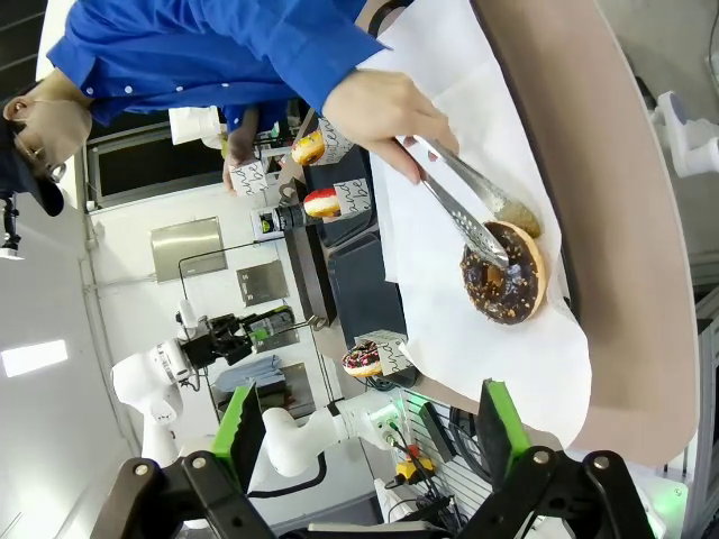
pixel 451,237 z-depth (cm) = 43.5
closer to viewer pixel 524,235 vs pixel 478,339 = pixel 524,235
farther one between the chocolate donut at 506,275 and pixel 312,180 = pixel 312,180
